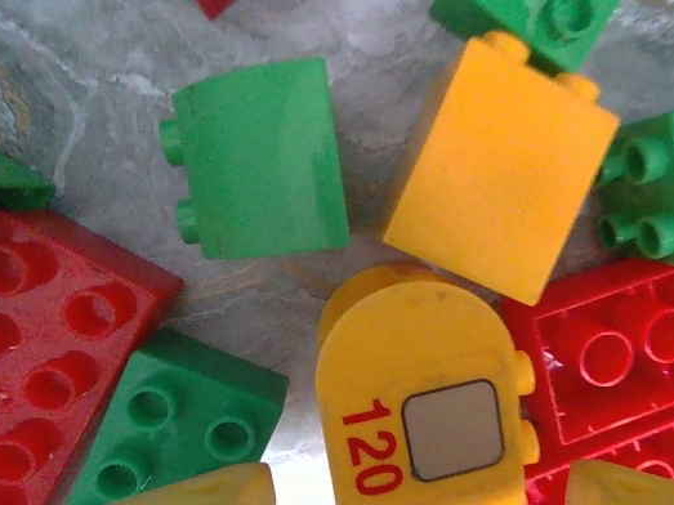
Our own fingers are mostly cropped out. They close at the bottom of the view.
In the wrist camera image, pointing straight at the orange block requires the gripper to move up.
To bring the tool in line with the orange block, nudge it right.
